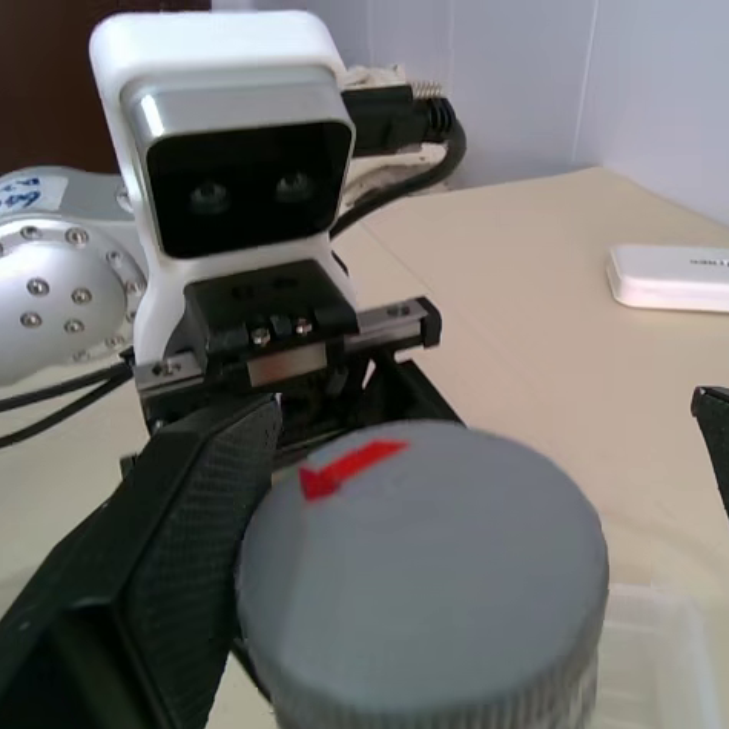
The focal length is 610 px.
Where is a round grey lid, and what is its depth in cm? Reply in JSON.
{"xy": [412, 597], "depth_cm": 7.1}
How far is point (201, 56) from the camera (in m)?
0.11
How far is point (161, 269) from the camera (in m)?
0.14
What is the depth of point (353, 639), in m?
0.07
